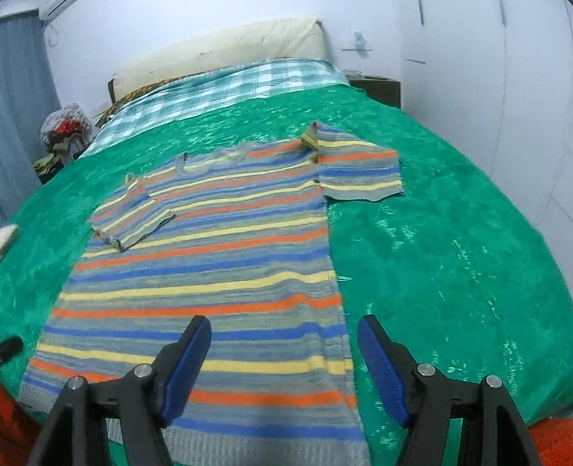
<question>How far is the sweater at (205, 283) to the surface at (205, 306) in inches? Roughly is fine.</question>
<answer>1 inch</answer>
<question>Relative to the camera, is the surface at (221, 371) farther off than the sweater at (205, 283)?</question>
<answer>no</answer>
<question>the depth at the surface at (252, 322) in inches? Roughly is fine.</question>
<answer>8 inches</answer>
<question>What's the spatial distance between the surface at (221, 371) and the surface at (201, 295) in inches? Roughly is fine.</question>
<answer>3 inches</answer>
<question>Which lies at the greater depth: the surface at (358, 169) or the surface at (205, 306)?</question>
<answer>the surface at (358, 169)</answer>
